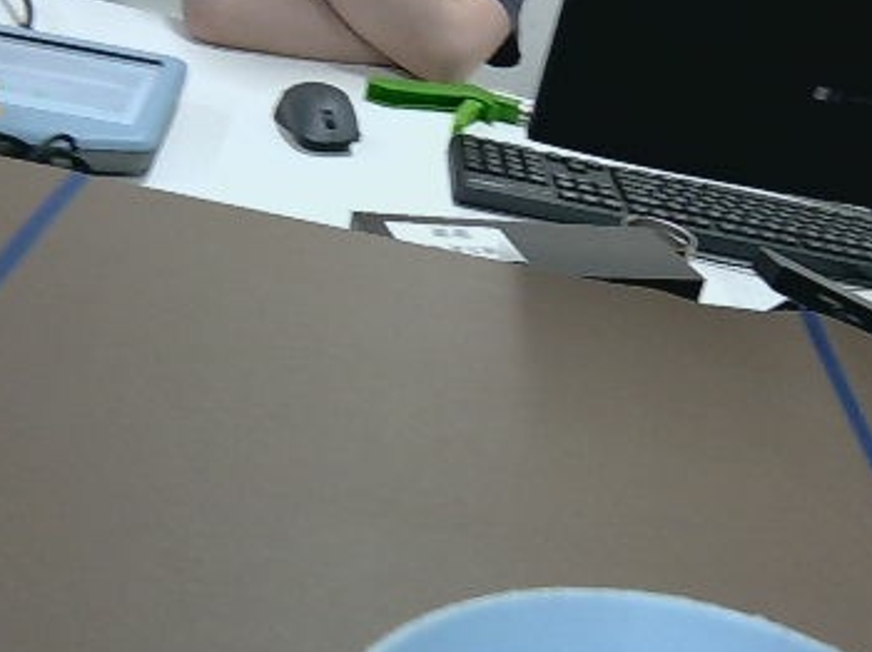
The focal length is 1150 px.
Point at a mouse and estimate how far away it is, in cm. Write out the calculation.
Location: (317, 118)
Endpoints: (275, 118), (355, 118)
Size in pixels = 355 - 275 = 80 px
Actual size ~ 6.9 cm
Depth = focal length * actual size / size in pixels = 1150 * 6.9 / 80 = 99.2 cm
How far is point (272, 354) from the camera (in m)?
0.484
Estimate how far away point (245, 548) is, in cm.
37.1
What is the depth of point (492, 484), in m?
0.442
